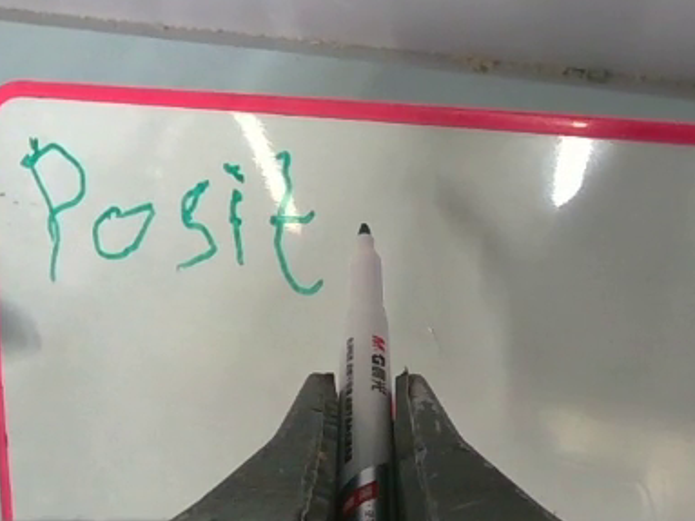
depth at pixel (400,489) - 9 cm
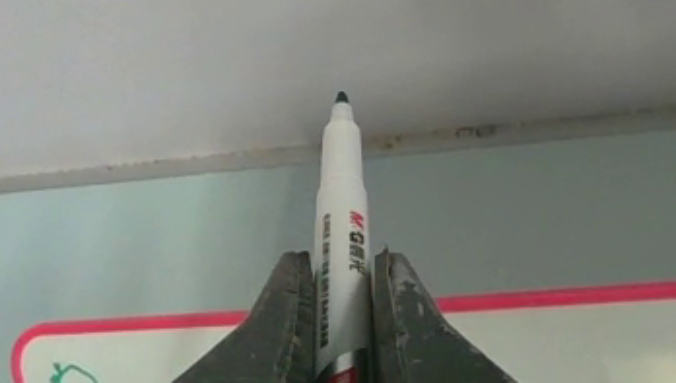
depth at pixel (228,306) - 68 cm
